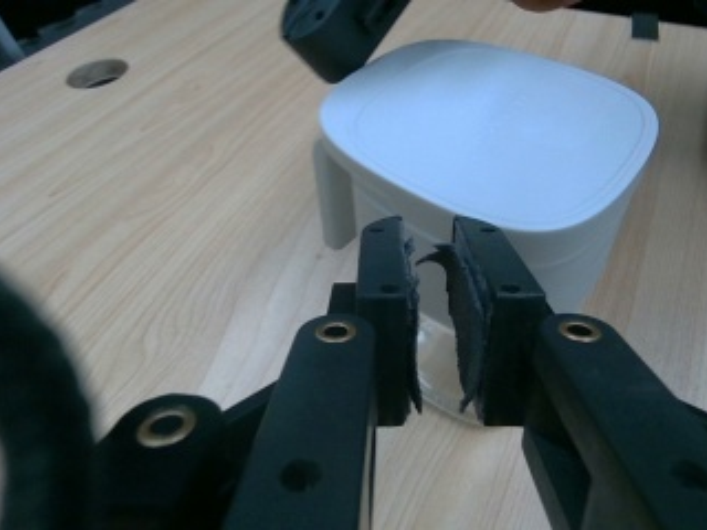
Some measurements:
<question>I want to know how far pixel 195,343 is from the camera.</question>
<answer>23 centimeters</answer>
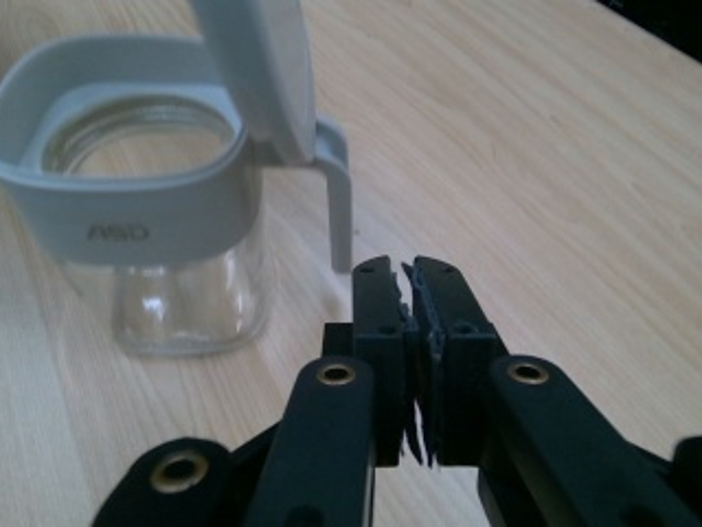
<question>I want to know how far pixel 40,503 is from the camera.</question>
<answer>17 centimeters</answer>
